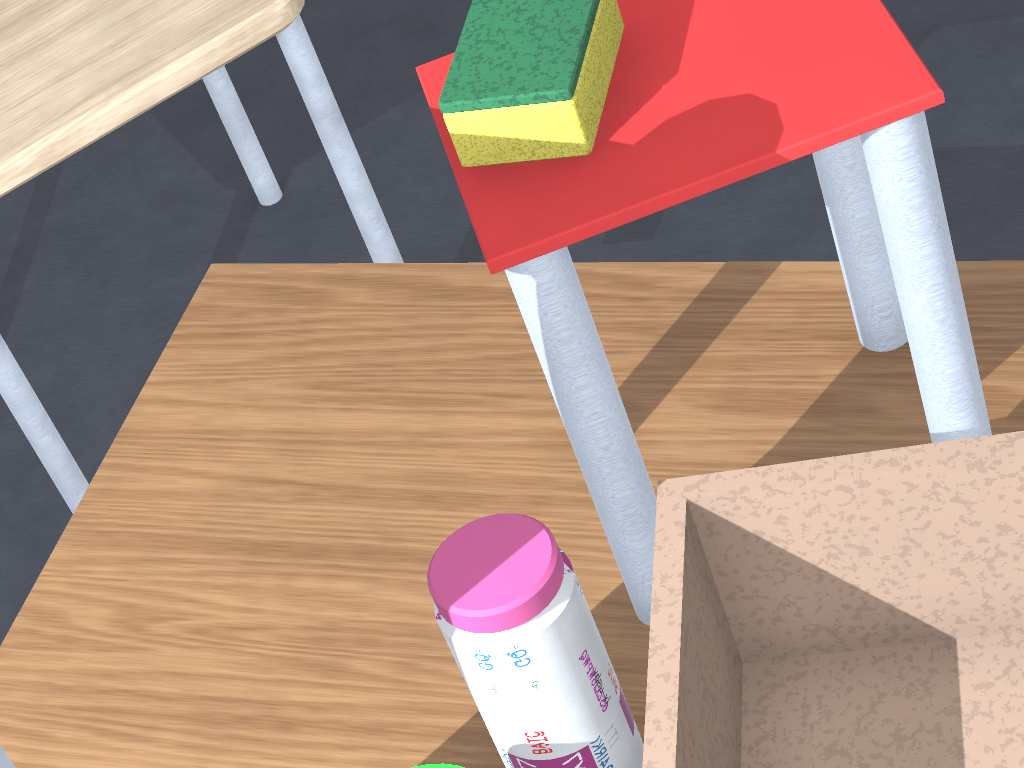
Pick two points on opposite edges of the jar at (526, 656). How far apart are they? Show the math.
Real span ≈ 6.1 cm
Opposite edges: (465, 681), (596, 628)
Span in pixels = √((596 - 465)² + (681 - 628)²) = 141 px
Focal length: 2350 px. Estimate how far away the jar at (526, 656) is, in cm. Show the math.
Depth = focal length · real span / span in pixels = 2350 · 6.1 / 141 = 101.7 cm
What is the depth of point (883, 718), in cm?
107.0
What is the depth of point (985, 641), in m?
1.084
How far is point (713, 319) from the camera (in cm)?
129.9
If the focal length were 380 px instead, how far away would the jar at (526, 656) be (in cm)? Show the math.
Depth = focal length · real span / span in pixels = 380 · 6.1 / 141 = 16.4 cm
